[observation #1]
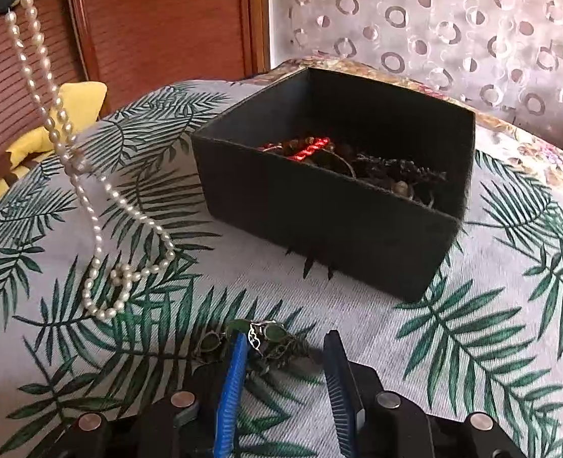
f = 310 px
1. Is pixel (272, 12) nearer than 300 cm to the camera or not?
yes
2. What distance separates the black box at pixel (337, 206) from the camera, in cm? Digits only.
12.3
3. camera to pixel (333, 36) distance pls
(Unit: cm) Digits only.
178.9
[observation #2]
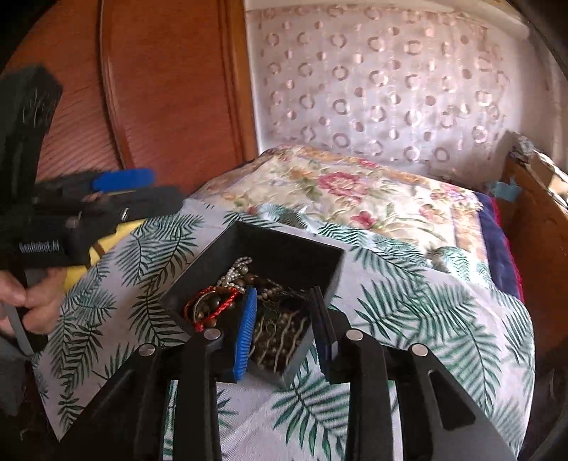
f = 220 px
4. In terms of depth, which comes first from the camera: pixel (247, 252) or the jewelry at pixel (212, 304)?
jewelry at pixel (212, 304)
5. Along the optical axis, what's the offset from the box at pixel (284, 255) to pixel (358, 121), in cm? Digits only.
139.5
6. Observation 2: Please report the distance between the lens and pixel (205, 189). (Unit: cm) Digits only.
92.1
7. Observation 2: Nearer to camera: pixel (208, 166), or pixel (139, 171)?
pixel (139, 171)
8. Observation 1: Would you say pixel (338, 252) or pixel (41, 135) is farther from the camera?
pixel (41, 135)
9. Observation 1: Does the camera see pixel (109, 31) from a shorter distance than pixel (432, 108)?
no
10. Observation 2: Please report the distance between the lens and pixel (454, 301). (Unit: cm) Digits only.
19.1
